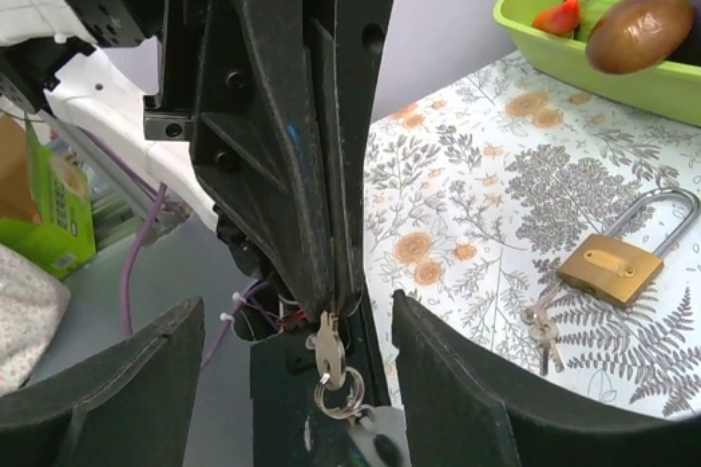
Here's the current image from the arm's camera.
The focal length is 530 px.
I need to line up with the brass padlock. How far sideways? Round it. -> 0.23 m to the right.
How far forward, along the gripper's axis, is the brass padlock from the tips of the jaws? Round it. -> About 0.16 m.
